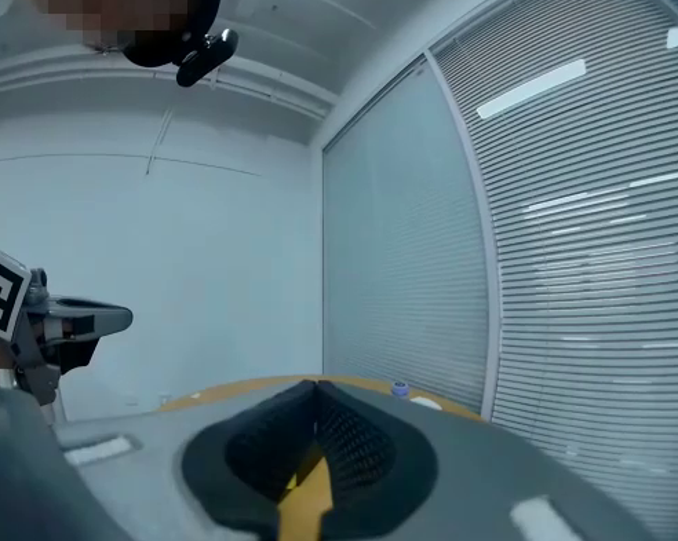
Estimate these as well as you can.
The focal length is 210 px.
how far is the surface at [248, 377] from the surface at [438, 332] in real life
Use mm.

1300

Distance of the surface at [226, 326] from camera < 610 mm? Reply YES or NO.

NO

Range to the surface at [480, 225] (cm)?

70.4

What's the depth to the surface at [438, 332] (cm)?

80.3

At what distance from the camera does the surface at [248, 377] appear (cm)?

132.7

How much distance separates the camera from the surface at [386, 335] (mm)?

1025

